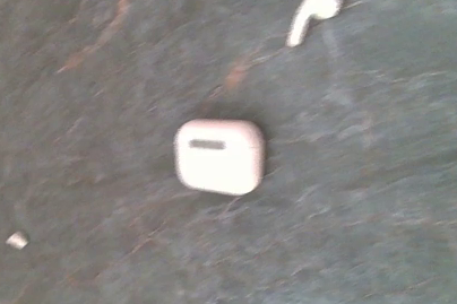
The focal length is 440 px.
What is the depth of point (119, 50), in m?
0.336
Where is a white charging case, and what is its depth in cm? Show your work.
Pixel: (218, 153)
Edges: (218, 192), (220, 120)
Apparent size = sqrt((220 - 218)**2 + (192 - 120)**2) = 72 px
Actual size ~ 4.5 cm
Depth = focal length * actual size / apparent size = 440 * 4.5 / 72 = 27.5 cm
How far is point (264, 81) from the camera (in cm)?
26.0
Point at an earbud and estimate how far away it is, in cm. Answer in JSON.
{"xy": [321, 3], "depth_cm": 22.2}
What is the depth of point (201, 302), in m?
0.325
